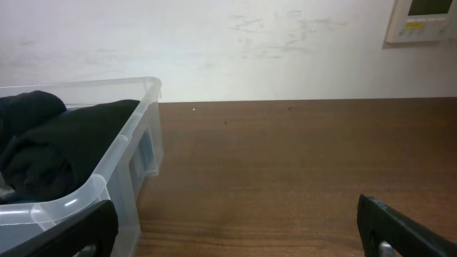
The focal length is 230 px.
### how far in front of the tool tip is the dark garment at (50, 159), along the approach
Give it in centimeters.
9.2 centimeters.

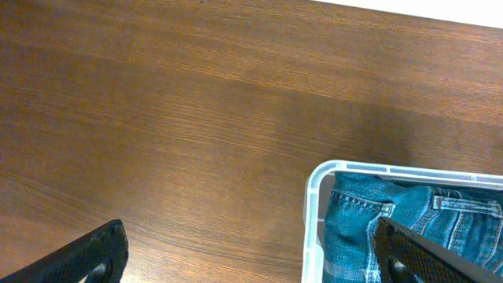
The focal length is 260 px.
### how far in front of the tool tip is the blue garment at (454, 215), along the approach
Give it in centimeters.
13.2 centimeters.

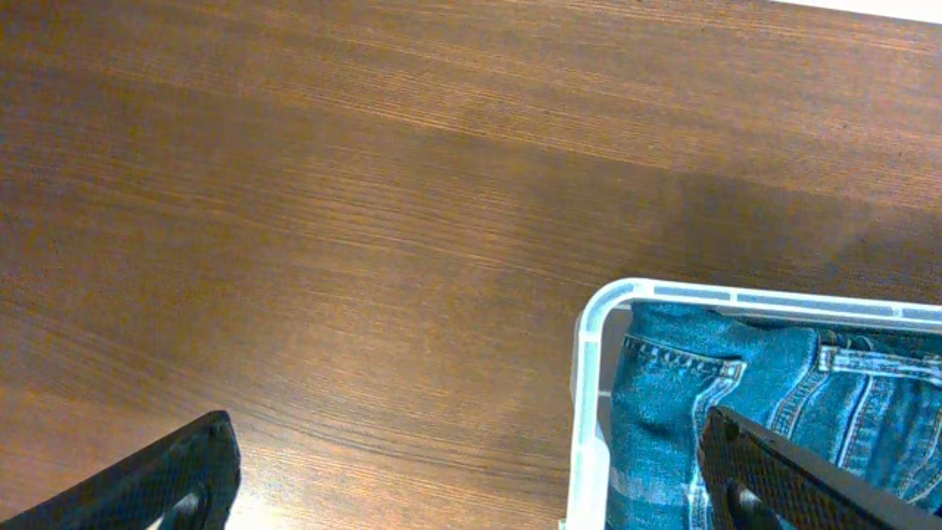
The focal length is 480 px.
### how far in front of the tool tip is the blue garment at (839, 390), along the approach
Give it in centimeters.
13.5 centimeters.

